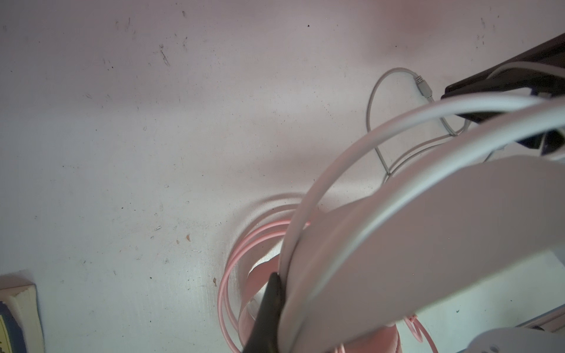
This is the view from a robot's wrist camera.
Query: Does the spot at pixel (452, 324) lie beyond 20 centimetres of the camera?
Result: Yep.
Query: Calculate the distance from the spot at pixel (240, 207) to the spot at pixel (204, 341). Answer in cm.
Result: 16.9
Query: how far between the spot at pixel (317, 74) and the spot at pixel (272, 120)
Answer in cm.
Result: 8.7
Query: Looking at this photo, is the spot at pixel (240, 207) farther from the camera than the spot at pixel (397, 105)?
Result: Nope.
